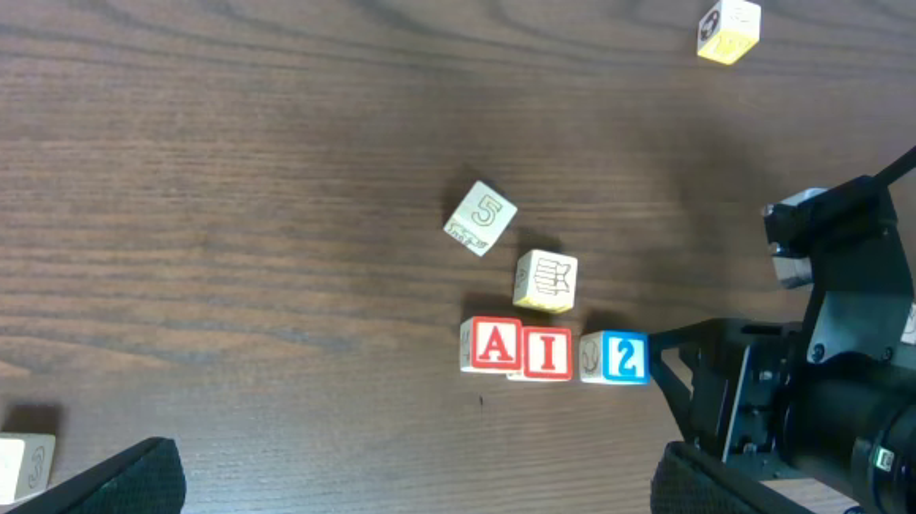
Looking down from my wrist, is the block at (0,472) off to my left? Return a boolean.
true
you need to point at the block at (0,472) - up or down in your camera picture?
down
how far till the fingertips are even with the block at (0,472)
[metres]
approx. 0.109 m
